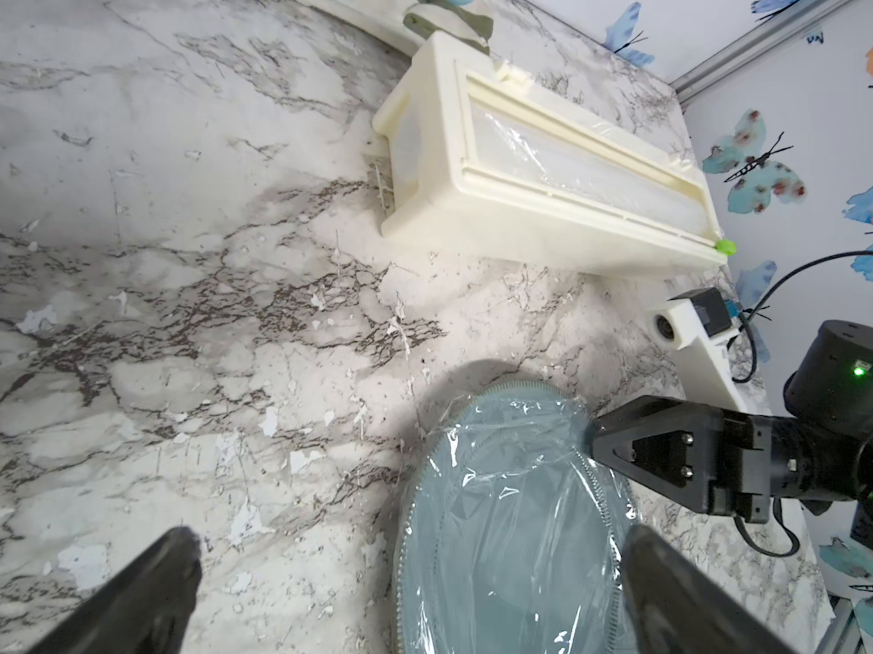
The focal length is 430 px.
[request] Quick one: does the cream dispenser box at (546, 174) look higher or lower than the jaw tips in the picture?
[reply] higher
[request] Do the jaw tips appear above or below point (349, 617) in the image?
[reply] above
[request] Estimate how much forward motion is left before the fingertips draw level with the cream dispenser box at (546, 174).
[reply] 209 mm
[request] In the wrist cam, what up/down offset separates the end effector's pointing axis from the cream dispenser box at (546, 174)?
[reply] 32 mm up
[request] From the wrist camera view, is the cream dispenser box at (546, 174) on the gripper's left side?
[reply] no
